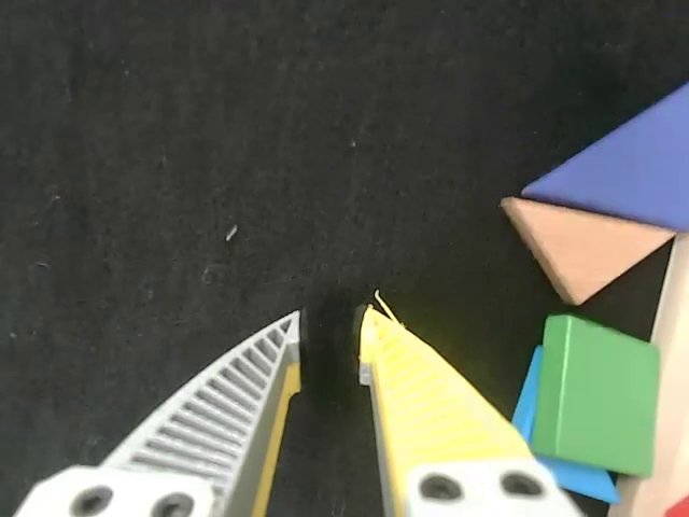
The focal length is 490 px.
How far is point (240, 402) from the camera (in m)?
0.095
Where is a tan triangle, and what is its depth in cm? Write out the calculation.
Pixel: (585, 250)
Endpoints: (570, 303), (589, 212)
Apparent size = sqrt((589 - 570)**2 + (303 - 212)**2) = 93 px
Actual size ~ 2.5 cm
Distance from the camera = focal length * actual size / apparent size = 490 * 2.5 / 93 = 13.2 cm
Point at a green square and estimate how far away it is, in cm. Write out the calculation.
Pixel: (599, 372)
Endpoints: (591, 464), (606, 328)
Apparent size = sqrt((606 - 591)**2 + (464 - 328)**2) = 137 px
Actual size ~ 3.5 cm
Distance from the camera = focal length * actual size / apparent size = 490 * 3.5 / 137 = 12.5 cm
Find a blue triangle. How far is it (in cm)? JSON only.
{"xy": [632, 175], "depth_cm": 13.6}
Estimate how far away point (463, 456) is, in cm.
8.1
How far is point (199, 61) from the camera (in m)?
0.134
